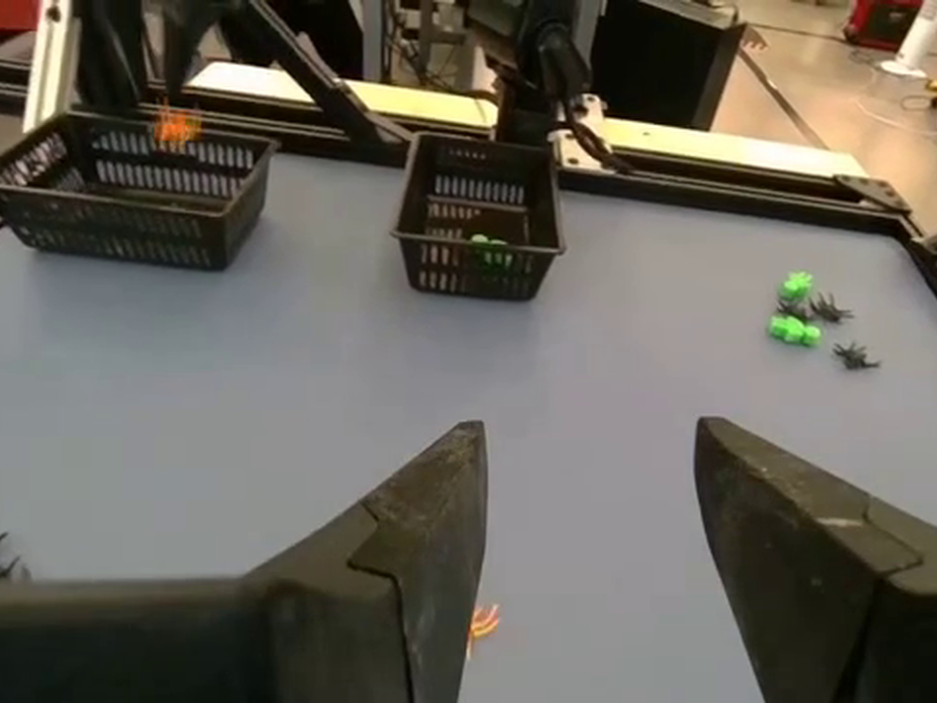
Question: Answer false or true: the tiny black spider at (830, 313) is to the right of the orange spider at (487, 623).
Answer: True

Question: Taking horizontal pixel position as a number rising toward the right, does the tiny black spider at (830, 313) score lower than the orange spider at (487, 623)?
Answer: No

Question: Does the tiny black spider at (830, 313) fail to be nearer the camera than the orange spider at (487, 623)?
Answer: Yes

